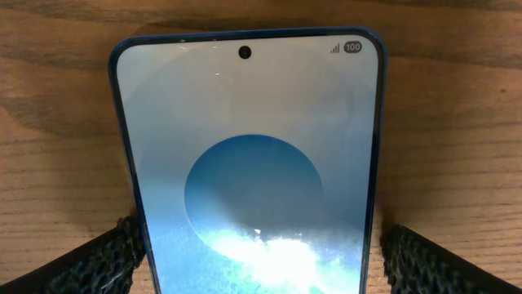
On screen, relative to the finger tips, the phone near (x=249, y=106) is higher.
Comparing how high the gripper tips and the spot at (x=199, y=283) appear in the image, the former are higher.
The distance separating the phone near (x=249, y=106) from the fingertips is 0.050 m.
